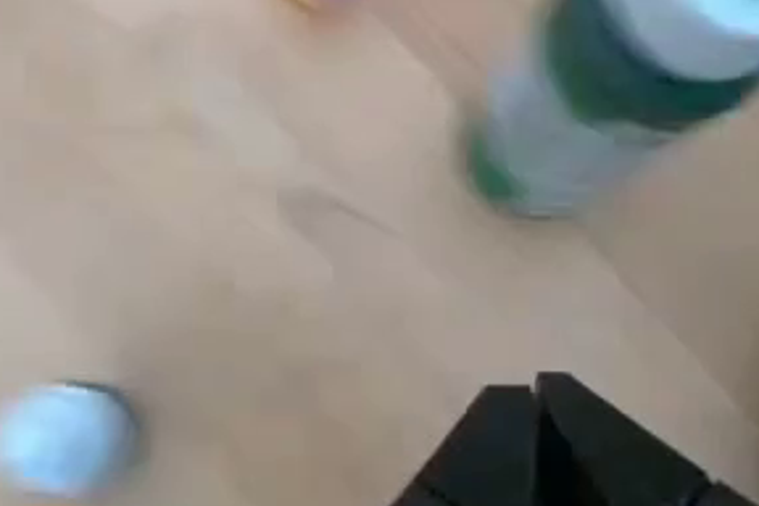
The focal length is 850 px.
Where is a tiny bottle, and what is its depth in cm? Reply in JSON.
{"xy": [67, 436], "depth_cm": 12.9}
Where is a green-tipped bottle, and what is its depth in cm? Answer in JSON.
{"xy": [641, 46], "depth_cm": 12.1}
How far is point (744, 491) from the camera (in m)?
0.193
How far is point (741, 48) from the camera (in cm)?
11.4
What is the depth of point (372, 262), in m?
0.186
